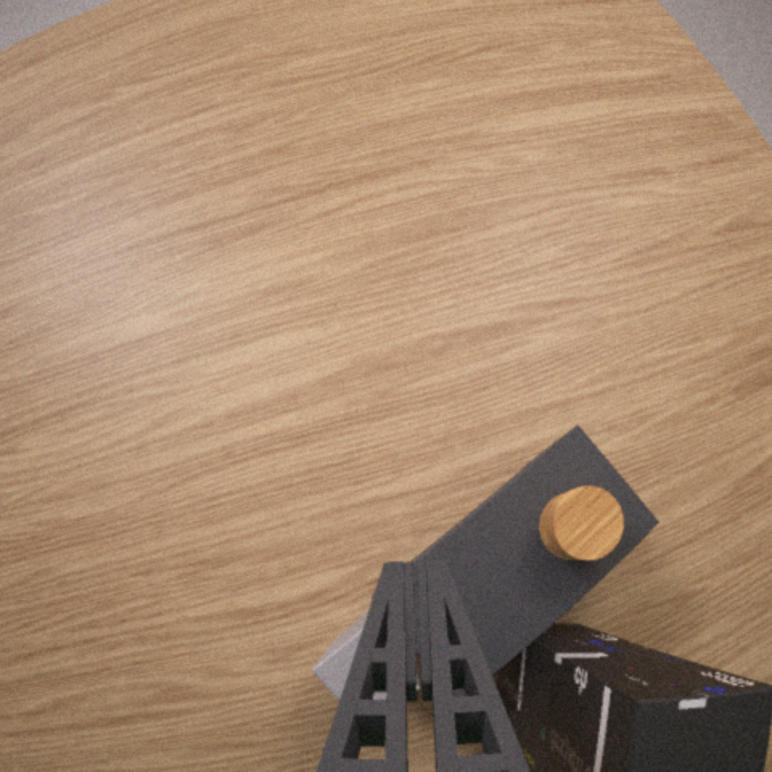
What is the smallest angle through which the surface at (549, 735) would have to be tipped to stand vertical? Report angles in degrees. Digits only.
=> 0
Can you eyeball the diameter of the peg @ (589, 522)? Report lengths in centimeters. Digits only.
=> 2.8
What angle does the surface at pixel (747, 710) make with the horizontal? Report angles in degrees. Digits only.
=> 0
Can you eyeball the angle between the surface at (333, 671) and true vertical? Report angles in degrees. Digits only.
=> 90
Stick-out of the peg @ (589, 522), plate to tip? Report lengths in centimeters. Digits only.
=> 2.2
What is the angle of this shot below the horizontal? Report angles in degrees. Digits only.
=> 73
